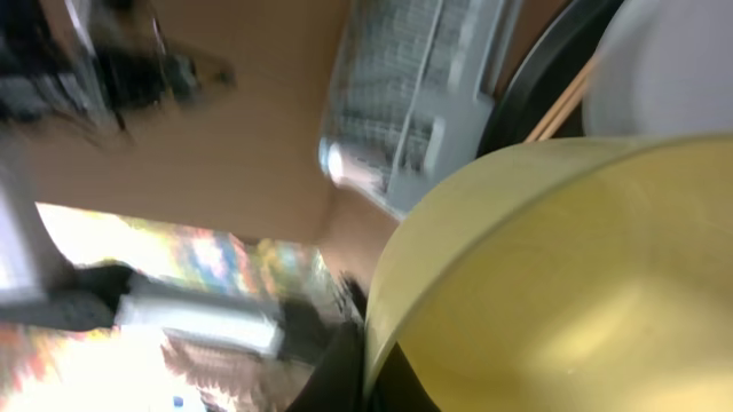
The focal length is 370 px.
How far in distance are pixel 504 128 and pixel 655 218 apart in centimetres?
30.4

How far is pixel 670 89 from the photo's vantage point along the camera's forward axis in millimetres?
249

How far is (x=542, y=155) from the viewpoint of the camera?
86 millimetres

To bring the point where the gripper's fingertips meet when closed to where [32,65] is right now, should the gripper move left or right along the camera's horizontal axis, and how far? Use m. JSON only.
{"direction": "left", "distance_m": 0.304}

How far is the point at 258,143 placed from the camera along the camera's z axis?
93.0cm

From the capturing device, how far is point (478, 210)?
0.080 meters

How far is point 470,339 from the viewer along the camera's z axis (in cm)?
13.9

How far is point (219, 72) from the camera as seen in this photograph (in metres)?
0.412

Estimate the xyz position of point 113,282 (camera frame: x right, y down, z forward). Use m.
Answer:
(-0.311, 0.096, 0.460)

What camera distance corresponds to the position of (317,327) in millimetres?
542

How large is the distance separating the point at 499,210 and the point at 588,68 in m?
0.310

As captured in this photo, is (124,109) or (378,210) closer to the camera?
(124,109)

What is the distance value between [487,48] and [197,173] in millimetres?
700

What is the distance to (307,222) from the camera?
1.066 m

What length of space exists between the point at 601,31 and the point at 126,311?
22.73 inches

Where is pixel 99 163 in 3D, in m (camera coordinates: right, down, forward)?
(-0.544, -0.086, 0.758)

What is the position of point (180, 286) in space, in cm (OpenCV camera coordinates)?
(-24.6, 11.0, 49.9)

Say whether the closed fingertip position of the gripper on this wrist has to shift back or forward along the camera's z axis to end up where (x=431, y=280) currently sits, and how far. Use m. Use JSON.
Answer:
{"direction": "back", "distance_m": 0.023}

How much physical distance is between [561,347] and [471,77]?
0.336 metres

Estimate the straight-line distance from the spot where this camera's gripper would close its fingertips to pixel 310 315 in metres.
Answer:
0.478

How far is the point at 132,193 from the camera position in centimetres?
79.8

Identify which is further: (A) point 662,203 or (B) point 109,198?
(B) point 109,198

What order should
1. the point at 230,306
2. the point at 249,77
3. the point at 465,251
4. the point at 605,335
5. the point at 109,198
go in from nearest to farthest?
1. the point at 465,251
2. the point at 605,335
3. the point at 230,306
4. the point at 109,198
5. the point at 249,77

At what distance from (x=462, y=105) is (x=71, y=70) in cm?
38.8

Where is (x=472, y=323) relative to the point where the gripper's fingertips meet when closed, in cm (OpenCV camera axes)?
(4.1, 0.9, 4.4)

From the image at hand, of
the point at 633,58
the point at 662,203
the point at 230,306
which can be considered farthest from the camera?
the point at 230,306

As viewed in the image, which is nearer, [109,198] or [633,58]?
[633,58]
